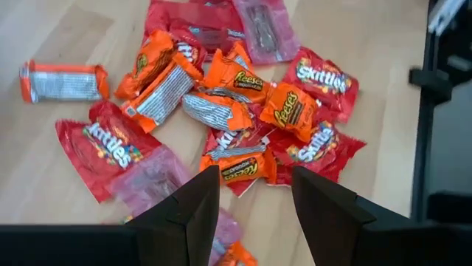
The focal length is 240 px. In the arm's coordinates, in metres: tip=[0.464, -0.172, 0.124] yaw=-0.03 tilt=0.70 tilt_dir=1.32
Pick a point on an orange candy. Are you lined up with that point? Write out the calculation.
Orange candy: pixel (290, 107)
Spot straight below the gripper: (225, 197)
Error right in the picture ~ 0.063 m
Error up in the picture ~ 0.087 m
Picture right, in the arm's axes = (cos(yaw), sin(yaw)) = (cos(-0.03), sin(-0.03)) = (1.000, -0.030)
Picture up, in the arm's axes = (-sin(yaw), cos(yaw)) = (0.030, 1.000)
Move = error right * picture right + error up * picture up = 0.063 * (1.000, -0.030) + 0.087 * (0.030, 1.000) = (0.066, 0.085) m
New position = tip + move = (0.464, -0.172) + (0.066, 0.085) = (0.530, -0.087) m
Length of the move = sqrt(0.066**2 + 0.085**2) = 0.108 m
Lined up (within 0.02 m)? 0.108 >= 0.02, so no
